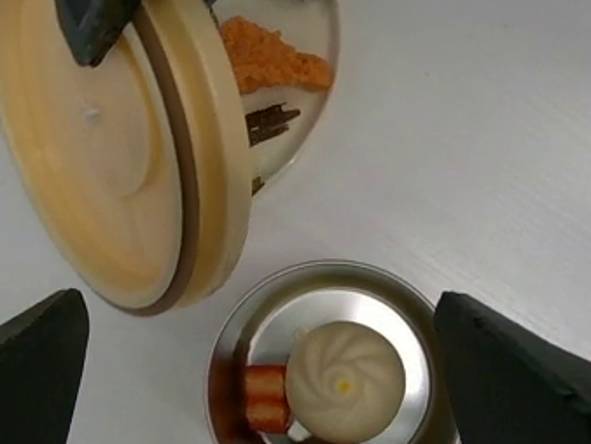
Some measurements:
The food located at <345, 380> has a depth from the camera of 31.8 cm.
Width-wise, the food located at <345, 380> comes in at 5.6 cm.
